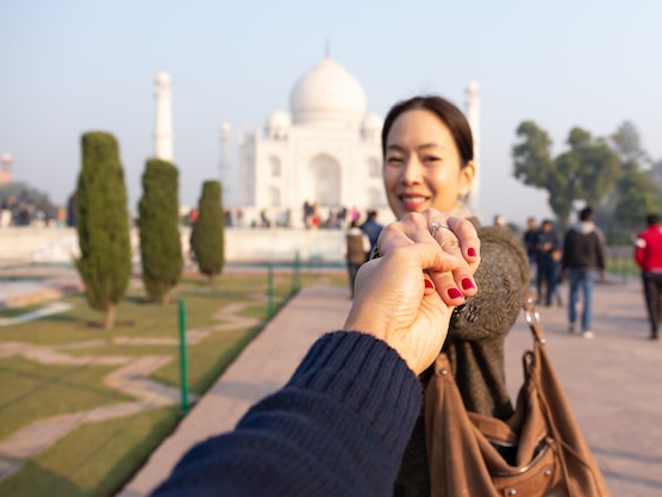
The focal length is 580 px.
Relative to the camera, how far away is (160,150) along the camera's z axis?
28.0m

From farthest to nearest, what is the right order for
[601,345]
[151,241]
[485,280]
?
1. [151,241]
2. [601,345]
3. [485,280]

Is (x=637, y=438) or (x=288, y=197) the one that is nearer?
(x=637, y=438)

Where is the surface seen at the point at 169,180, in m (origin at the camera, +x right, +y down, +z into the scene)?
(-2.69, -1.13, 9.72)

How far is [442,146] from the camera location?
153cm

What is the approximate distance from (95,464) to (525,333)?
4.88 meters

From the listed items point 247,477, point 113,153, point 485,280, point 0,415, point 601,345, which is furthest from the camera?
point 113,153

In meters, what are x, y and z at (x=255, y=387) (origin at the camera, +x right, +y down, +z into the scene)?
(-0.54, 0.99, 4.11)

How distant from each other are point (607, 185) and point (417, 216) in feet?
103

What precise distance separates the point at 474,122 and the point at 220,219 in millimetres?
20707

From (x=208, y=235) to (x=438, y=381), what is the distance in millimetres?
10948

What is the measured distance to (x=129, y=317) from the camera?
26.0 feet

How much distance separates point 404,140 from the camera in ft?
5.04

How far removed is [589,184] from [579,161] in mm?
1300

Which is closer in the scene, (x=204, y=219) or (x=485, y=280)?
(x=485, y=280)

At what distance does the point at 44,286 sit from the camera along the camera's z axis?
10.2 m

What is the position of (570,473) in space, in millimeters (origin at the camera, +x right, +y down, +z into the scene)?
(519, 487, 1245)

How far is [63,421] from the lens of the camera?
361 centimetres

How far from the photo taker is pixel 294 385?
0.67 meters

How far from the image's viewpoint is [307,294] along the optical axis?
975cm

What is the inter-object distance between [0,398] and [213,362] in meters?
1.68

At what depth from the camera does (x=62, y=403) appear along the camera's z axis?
398 cm

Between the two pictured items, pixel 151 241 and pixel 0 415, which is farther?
pixel 151 241
